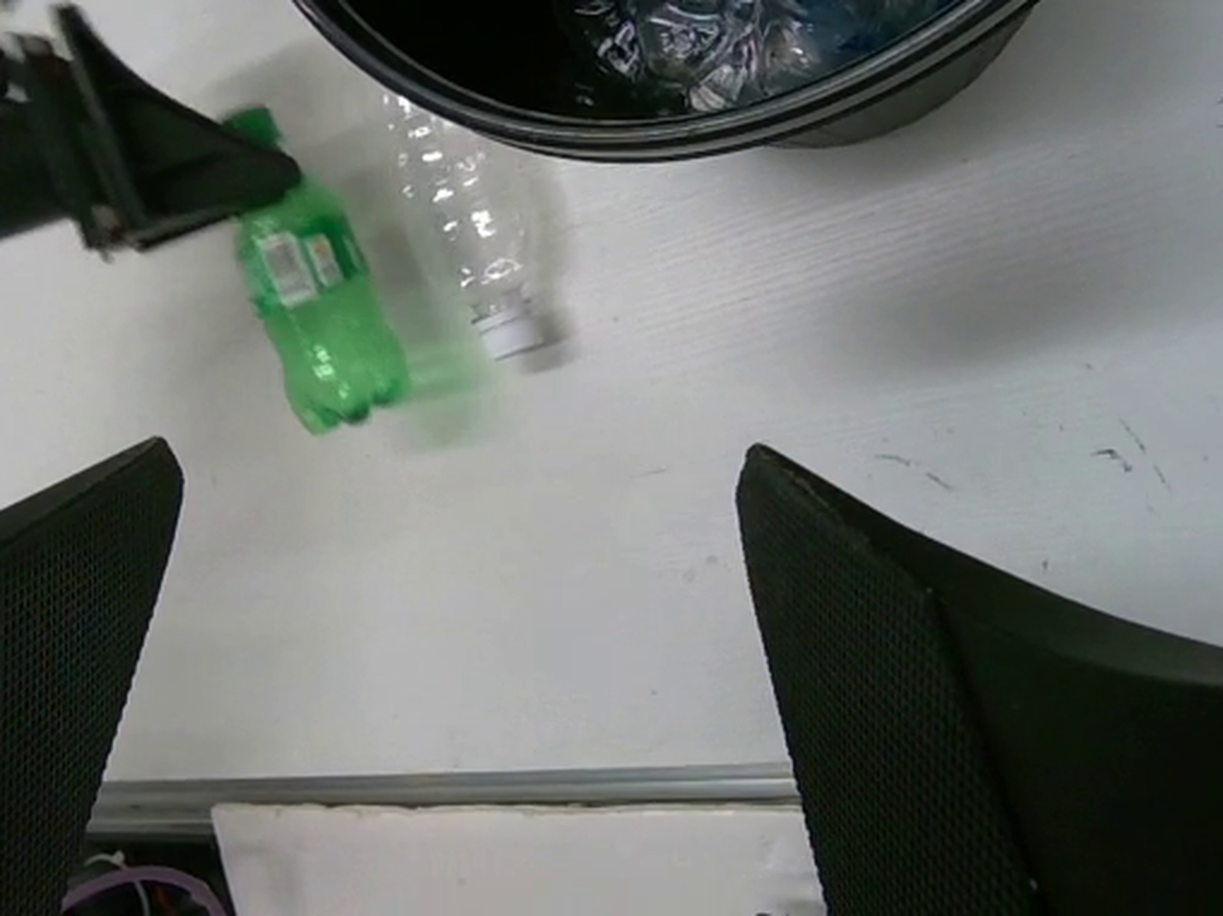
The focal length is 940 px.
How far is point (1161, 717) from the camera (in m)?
0.054
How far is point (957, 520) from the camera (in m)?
0.426
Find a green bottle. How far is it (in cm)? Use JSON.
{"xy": [299, 256], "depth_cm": 43.9}
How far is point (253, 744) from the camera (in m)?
0.636
